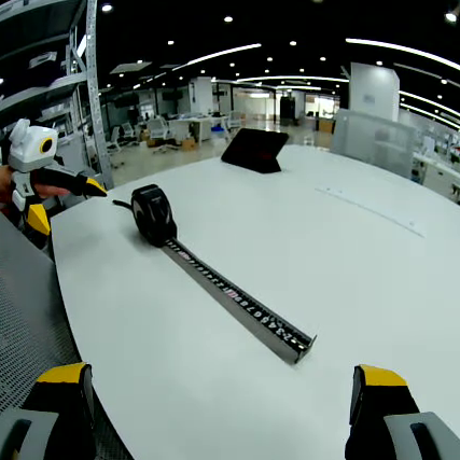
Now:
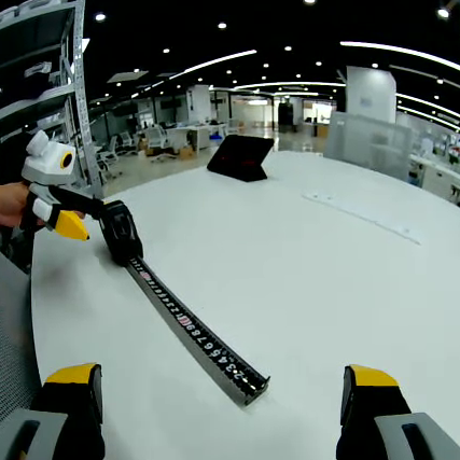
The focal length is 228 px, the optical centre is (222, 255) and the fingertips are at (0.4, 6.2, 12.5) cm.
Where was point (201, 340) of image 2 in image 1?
[251, 310]
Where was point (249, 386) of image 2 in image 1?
[297, 346]
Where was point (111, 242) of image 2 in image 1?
[145, 225]
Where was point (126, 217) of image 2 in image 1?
[164, 199]
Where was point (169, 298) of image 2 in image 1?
[212, 275]
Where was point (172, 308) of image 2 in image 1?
[218, 283]
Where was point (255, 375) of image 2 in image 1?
[302, 337]
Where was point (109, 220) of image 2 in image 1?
[146, 202]
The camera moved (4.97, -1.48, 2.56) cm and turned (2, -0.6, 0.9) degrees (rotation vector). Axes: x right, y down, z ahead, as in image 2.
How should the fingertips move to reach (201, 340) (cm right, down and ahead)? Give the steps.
Match in image 1: (251, 310)
Lens distortion: small
With the camera's turn undone = (251, 310) rotated by (-2, 0.6, -0.9) degrees = (255, 318)
Disparity in x = 255 - 201 = 54 px
Pixels from centre = 255 - 222 = 33 px
Depth = (focal length * move right - pixels from centre * move ahead) / disparity = (228 * 4.97 - 33 * 2.56) / 54 = (1133.16 - 84.48) / 54 = 1048.68 / 54 = 19.4 cm
Right of the camera ~ -1.8 cm
Down from the camera ~ 7.7 cm
From the fingertips = (right, down, depth) - fingertips = (-1.8, 7.7, 19.4) - (0.4, 6.2, 12.5) = (-2.2, 1.5, 6.9) cm
Would the fingertips close on that exact spot? no
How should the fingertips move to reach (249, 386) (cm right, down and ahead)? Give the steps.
Match in image 1: (297, 346)
Lens distortion: too large to triangulate
Depth by eye ~ 15.5 cm
Right of the camera ~ 2.1 cm
Down from the camera ~ 10.1 cm
From the fingertips = (right, down, depth) - fingertips = (2.1, 10.1, 15.5) - (0.4, 6.2, 12.5) = (1.7, 3.9, 3.0) cm
Would the fingertips close on that exact spot? no
